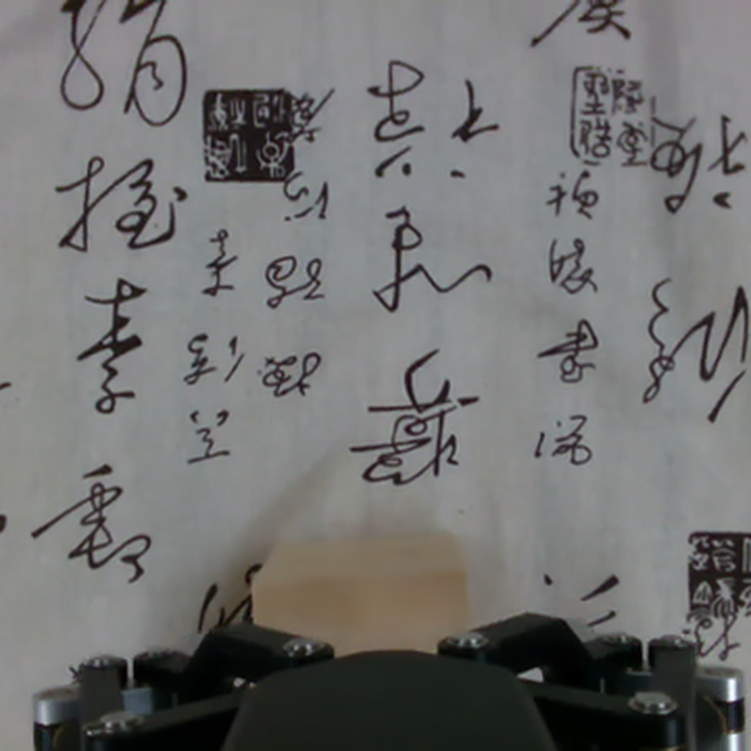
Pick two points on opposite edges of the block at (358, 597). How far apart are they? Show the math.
True span ≈ 5.9 cm
Edge pixels: (252, 603), (465, 592)
Span in the image = √((465 - 252)² + (603 - 592)²) = 213 px
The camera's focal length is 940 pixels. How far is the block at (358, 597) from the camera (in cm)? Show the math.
Distance = focal length · true span / span in the image = 940 · 5.9 / 213 = 26.0 cm
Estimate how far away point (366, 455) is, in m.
0.315
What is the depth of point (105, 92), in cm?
31.4
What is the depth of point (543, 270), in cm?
31.1
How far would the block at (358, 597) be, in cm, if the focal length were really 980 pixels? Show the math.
Distance = focal length · true span / span in the image = 980 · 5.9 / 213 = 27.1 cm
